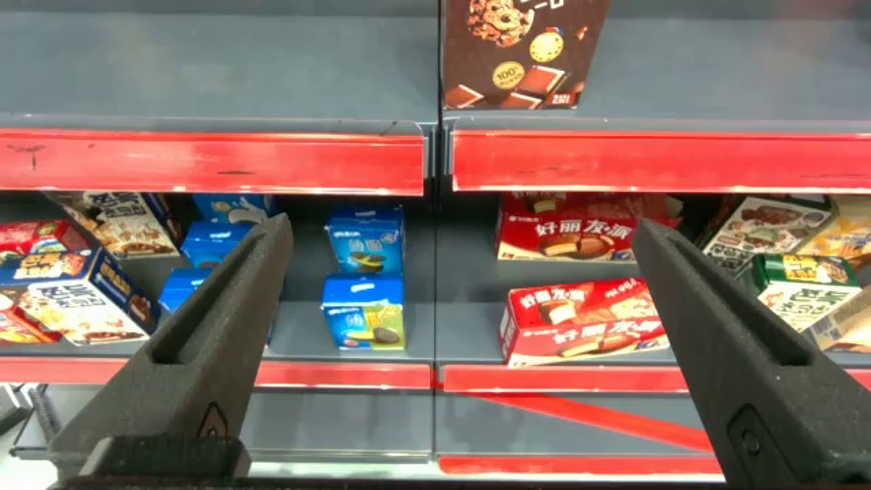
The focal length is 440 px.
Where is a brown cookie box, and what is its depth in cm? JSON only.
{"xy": [524, 51], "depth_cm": 26.3}
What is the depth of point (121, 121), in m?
0.301
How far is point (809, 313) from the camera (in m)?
0.521
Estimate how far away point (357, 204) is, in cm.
59.4
